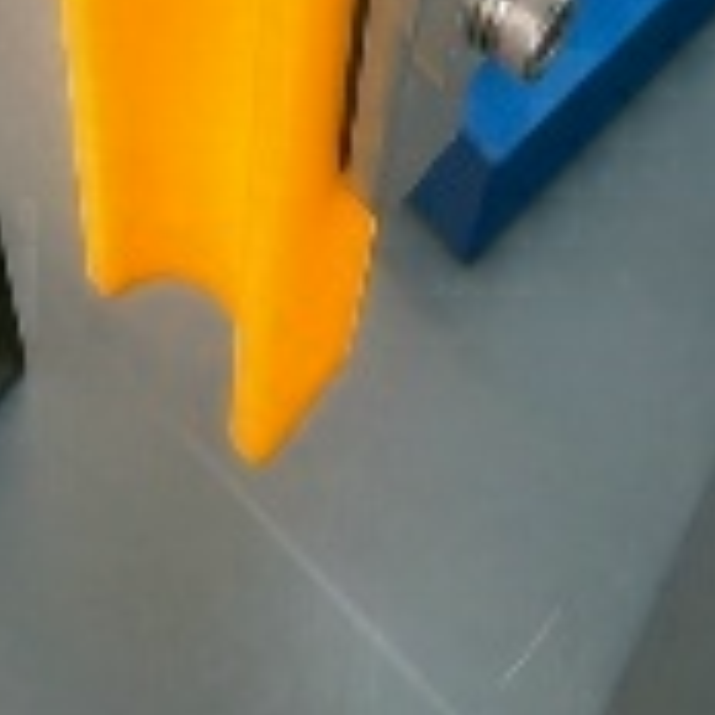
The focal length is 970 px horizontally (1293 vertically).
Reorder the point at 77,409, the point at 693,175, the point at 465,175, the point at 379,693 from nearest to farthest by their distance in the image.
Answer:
the point at 379,693 < the point at 77,409 < the point at 465,175 < the point at 693,175

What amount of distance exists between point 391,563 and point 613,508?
8.2 centimetres

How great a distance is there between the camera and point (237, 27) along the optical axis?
147mm

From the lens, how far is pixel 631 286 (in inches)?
15.86

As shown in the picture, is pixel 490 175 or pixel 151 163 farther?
pixel 490 175

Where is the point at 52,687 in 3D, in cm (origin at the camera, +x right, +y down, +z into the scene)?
(-9.8, 7.9, 30.8)

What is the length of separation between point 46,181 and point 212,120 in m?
0.25

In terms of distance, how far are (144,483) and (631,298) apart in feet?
0.65

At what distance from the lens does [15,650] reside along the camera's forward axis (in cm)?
31.1

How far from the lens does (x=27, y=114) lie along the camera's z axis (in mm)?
397

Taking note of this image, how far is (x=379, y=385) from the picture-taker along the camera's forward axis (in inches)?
14.53

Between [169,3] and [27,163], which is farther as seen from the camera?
[27,163]

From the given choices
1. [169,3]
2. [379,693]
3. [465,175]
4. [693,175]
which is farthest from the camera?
[693,175]

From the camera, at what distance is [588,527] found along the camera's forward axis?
359 millimetres

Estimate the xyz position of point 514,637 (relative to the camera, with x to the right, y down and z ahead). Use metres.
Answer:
(0.050, 0.068, 0.339)

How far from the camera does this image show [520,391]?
37.6cm

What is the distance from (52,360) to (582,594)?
7.77 inches

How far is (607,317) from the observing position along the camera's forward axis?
0.40 metres

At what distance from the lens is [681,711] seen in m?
0.31

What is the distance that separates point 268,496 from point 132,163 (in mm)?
190

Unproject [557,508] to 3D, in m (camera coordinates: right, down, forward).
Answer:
(0.069, 0.039, 0.360)

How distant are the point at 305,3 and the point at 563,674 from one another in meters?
0.26

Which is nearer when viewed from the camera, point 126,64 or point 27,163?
point 126,64
